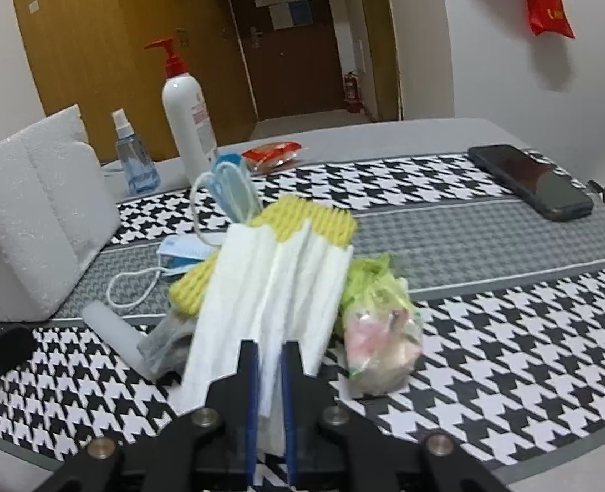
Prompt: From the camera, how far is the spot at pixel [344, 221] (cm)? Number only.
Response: 21.1

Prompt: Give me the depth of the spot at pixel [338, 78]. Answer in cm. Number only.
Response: 352.2

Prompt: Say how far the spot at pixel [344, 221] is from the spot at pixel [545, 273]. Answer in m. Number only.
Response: 0.161

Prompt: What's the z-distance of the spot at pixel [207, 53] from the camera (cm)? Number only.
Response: 217.3

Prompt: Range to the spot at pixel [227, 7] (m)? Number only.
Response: 2.867

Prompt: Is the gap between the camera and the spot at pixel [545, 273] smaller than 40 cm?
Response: Yes.

